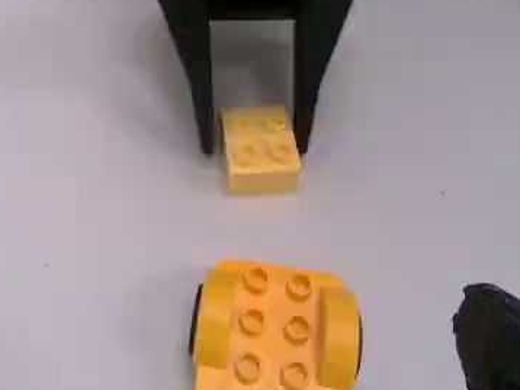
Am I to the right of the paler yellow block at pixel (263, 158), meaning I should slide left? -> No.
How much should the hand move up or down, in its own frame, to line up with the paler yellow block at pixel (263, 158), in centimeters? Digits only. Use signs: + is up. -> -5.9
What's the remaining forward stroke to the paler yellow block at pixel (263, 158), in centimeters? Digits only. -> 15.1
